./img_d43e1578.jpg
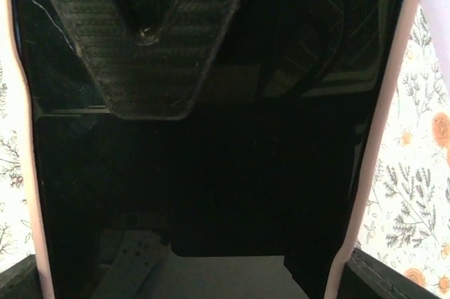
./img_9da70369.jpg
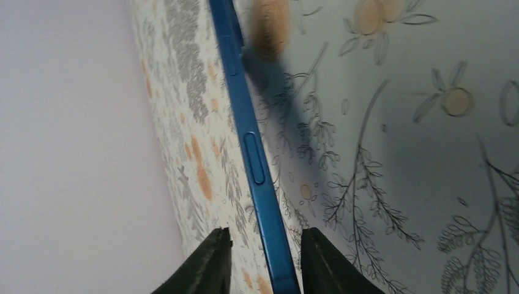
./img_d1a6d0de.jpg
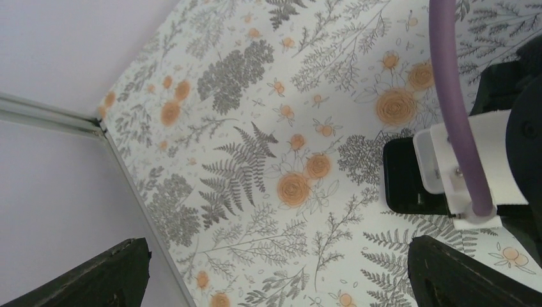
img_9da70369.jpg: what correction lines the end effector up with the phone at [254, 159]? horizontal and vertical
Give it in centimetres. Left by 0.4 centimeters, up by 3.1 centimeters
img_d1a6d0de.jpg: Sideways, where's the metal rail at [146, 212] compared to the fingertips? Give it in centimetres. Left by 20.6 centimeters
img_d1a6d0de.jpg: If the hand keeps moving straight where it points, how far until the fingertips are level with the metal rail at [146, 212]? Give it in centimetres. 28.2 centimeters
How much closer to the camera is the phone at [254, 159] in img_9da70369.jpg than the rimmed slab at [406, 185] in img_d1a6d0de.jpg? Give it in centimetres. 18.2 centimeters
